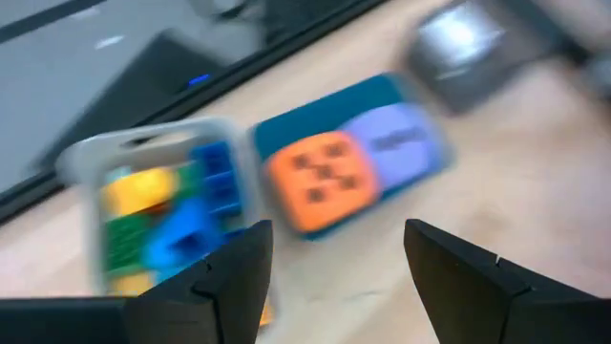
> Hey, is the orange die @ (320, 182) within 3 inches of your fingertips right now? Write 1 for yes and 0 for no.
0
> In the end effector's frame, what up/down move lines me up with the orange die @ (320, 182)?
down 1.8 inches
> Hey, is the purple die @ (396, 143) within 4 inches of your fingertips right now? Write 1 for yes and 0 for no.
0
